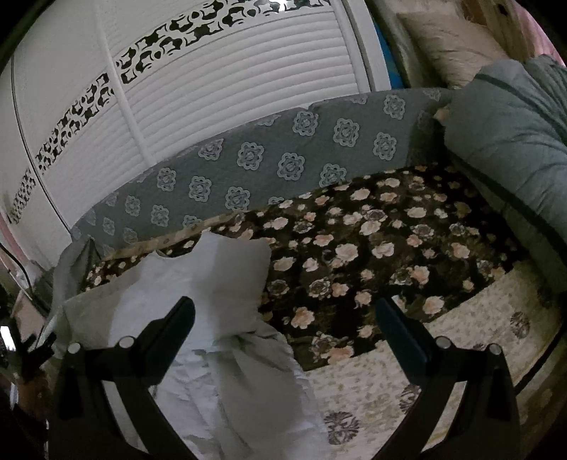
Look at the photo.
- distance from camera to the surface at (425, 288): 0.266 m.
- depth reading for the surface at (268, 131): 0.518 m.
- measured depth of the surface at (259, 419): 0.163 m.
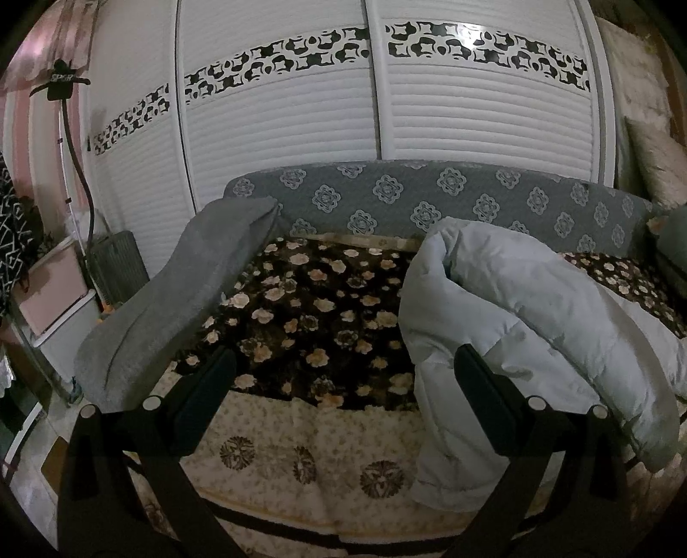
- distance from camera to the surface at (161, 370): 0.348 m.
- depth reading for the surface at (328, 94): 0.829 m.
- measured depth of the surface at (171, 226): 1.327 m.
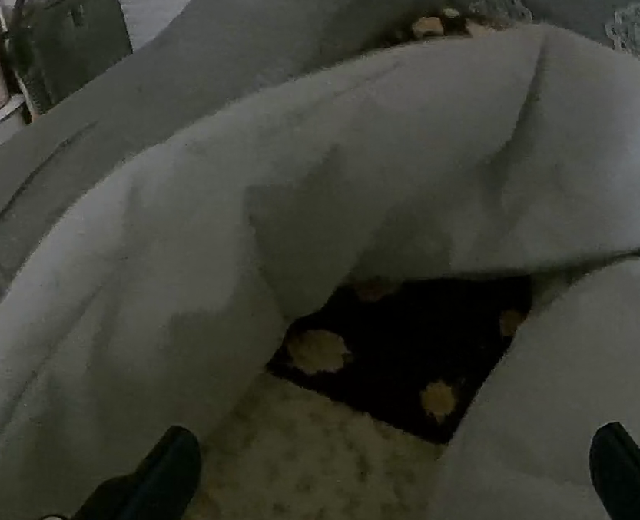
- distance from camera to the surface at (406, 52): 0.192 m.
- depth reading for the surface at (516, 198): 0.204 m.
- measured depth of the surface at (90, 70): 1.489 m.
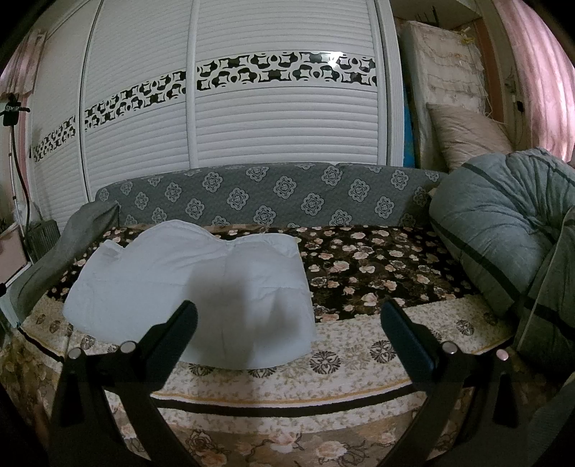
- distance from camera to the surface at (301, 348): 0.272 m.
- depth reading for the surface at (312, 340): 0.273 m.
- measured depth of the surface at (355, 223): 0.768 m.
